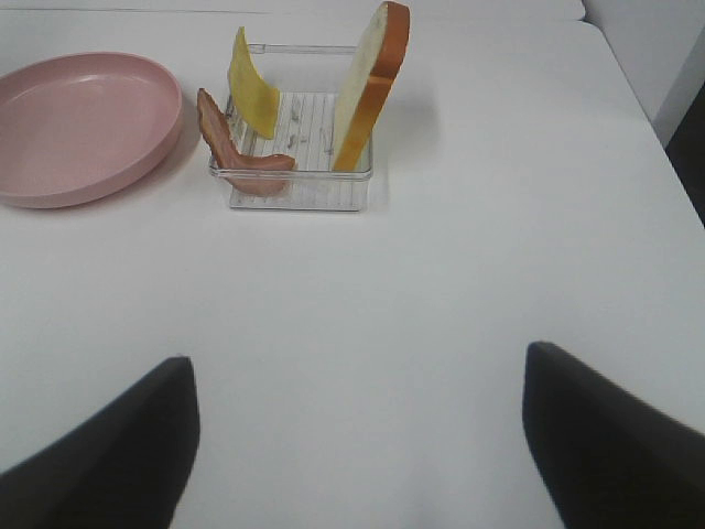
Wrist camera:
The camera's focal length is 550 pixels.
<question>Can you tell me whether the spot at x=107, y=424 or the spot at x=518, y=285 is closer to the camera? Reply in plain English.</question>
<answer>Of the spot at x=107, y=424 and the spot at x=518, y=285, the camera is closer to the spot at x=107, y=424.</answer>
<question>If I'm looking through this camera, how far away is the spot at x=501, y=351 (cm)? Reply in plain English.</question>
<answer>The range from the camera to the spot at x=501, y=351 is 38.9 cm.</answer>
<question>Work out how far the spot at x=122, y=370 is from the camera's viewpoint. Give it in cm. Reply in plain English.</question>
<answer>The distance between the lens and the spot at x=122, y=370 is 37.9 cm.</answer>
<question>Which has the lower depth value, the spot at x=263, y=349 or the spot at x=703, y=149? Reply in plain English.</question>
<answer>Weighing the spot at x=263, y=349 against the spot at x=703, y=149 for camera distance, the nearer is the spot at x=263, y=349.</answer>
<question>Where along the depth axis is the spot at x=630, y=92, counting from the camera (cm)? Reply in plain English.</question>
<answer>The spot at x=630, y=92 lies at roughly 58.4 cm from the camera.</answer>
